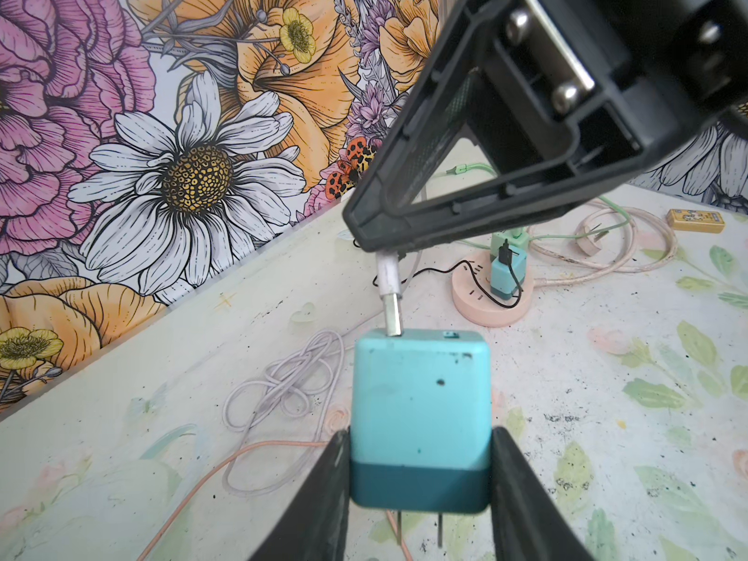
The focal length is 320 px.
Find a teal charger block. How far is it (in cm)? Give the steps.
Location: (420, 406)
Edge pixels: (351, 418), (491, 423)
Apparent size = sqrt((491 - 351)**2 + (423 - 418)**2) = 140 px
Actual size ~ 3.9 cm
Distance from the camera = focal length * actual size / apparent size = 320 * 3.9 / 140 = 8.9 cm
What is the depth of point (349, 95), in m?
0.59
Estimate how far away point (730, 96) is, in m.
0.07
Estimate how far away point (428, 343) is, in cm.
8.9
